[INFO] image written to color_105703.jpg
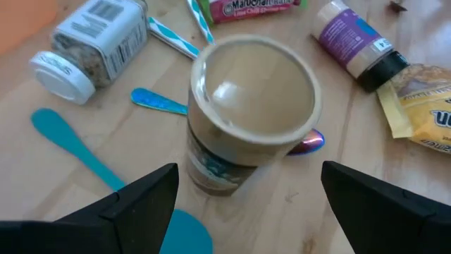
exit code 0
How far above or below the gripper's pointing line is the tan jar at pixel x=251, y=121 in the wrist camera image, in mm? Up by 29 millimeters
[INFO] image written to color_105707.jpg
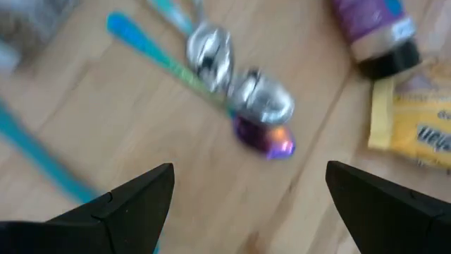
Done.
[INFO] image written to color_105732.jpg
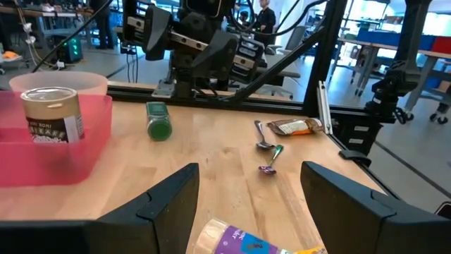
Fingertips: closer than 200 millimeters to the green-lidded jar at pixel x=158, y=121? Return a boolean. False
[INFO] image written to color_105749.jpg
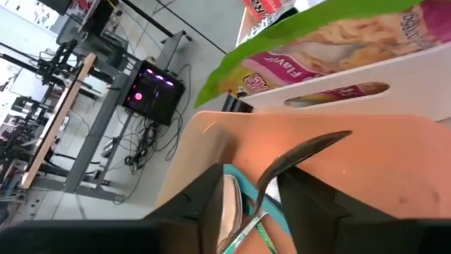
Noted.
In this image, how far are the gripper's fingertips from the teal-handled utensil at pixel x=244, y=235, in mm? Roughly 117 millimeters
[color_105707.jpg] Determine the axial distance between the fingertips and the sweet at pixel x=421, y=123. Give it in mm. Roughly 91 millimeters
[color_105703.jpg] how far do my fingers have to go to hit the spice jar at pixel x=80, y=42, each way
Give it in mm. Left by 120 millimeters, up by 58 millimeters and forward by 84 millimeters
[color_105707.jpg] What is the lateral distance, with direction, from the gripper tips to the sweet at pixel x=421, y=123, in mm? Right by 159 millimeters
